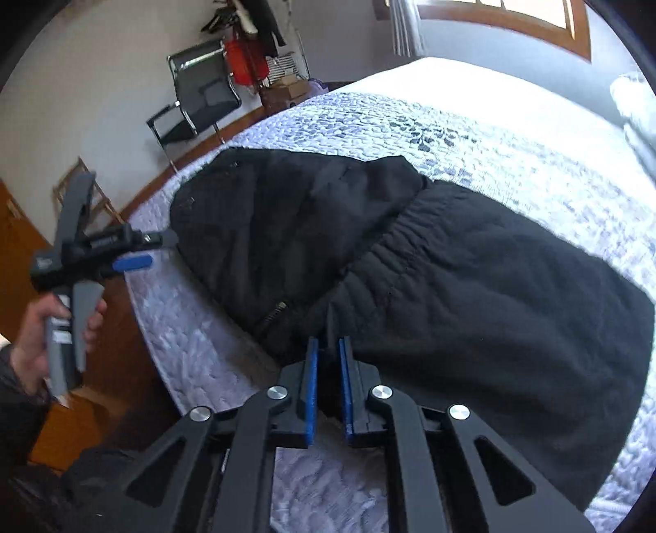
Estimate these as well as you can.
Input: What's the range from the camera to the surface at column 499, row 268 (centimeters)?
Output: 13.8
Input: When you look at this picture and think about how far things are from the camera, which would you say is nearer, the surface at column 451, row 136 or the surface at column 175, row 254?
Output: surface at column 175, row 254
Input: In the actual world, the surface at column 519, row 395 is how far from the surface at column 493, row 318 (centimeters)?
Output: 4.9
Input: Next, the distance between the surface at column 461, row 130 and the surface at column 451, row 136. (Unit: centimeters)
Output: 5.6
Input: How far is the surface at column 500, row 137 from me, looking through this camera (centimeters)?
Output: 39.3
